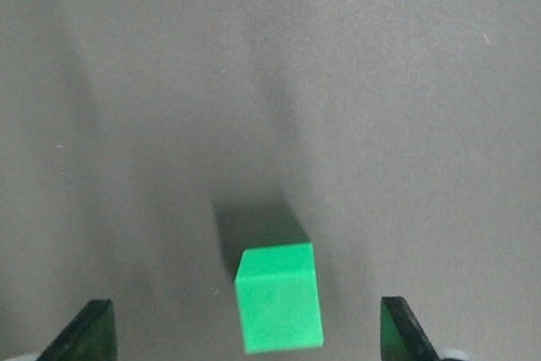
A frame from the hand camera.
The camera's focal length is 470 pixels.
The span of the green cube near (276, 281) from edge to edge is 34 millimetres.
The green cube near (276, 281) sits 201 millimetres from the camera.
